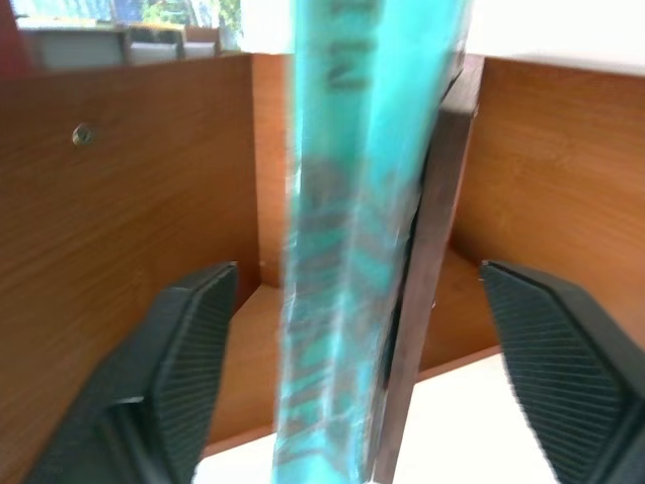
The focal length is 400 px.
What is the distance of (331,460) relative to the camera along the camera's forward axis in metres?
0.111

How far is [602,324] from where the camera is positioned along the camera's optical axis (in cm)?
6.9

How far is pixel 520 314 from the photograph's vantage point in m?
0.087

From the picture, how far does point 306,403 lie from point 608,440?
64mm

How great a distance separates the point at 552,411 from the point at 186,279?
7.7 centimetres

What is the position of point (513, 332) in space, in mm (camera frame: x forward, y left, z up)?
(90, -43, -21)

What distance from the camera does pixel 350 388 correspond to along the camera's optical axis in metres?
0.101

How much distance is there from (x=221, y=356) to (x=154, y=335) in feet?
0.082

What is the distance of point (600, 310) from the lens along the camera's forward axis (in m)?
0.073

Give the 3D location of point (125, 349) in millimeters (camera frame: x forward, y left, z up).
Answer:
(65, 33, -18)

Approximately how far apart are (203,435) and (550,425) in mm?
67

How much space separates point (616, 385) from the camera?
0.199ft

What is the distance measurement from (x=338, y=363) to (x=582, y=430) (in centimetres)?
5.0

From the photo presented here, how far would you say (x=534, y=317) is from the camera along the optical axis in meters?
0.081

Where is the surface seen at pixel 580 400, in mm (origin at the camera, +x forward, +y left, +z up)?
(66, -43, -27)

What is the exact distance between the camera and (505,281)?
3.68 inches

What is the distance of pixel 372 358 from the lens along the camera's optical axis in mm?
99
